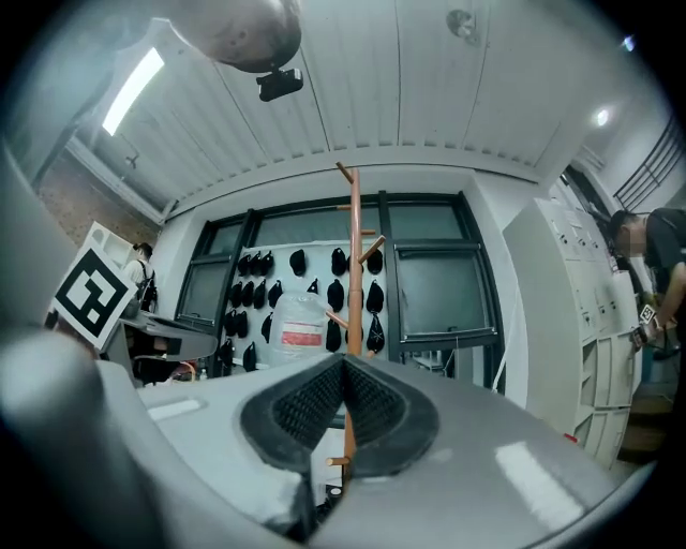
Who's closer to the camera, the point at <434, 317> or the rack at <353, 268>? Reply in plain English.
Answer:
Going with the rack at <353, 268>.
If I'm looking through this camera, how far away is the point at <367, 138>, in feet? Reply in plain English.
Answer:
I'd estimate 4.4 ft.
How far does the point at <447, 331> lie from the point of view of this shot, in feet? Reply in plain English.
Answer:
It's about 3.5 ft away.
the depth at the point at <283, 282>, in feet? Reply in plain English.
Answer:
Roughly 4.9 ft from the viewpoint.
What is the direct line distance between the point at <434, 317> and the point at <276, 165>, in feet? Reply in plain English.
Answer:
Looks like 7.3 ft.
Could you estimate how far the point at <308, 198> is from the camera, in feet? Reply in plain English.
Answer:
The camera is 5.8 ft from the point at <308, 198>.
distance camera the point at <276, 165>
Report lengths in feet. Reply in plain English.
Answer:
5.2 ft, roughly.
